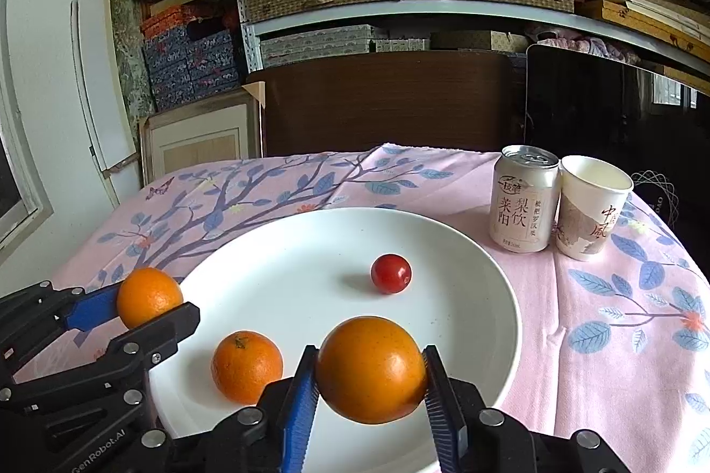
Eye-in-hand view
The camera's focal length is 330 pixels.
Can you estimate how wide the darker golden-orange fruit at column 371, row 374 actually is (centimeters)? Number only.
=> 3.5
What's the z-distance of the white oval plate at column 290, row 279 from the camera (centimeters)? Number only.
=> 28.1
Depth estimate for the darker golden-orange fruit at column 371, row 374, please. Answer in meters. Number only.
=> 0.095
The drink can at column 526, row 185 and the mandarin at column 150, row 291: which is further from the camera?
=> drink can
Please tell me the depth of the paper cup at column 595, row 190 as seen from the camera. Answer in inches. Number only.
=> 8.6
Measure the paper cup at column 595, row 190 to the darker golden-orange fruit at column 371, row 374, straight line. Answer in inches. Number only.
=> 9.4
